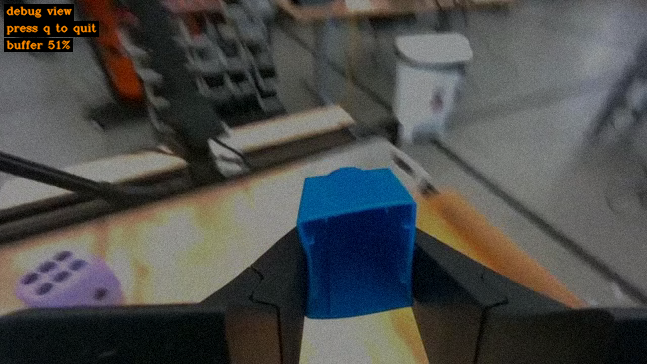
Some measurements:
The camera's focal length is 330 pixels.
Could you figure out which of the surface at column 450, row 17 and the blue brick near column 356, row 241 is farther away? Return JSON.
{"result": "surface at column 450, row 17"}

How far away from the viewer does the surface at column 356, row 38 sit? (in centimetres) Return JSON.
{"result_cm": 350}

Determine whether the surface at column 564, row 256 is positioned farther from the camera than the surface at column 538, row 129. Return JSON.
{"result": false}

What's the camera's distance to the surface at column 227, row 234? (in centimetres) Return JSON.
{"result_cm": 54}

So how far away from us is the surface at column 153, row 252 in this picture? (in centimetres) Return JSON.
{"result_cm": 51}

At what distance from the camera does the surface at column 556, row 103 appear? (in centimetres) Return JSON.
{"result_cm": 270}

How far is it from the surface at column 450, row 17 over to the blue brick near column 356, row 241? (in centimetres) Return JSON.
{"result_cm": 326}

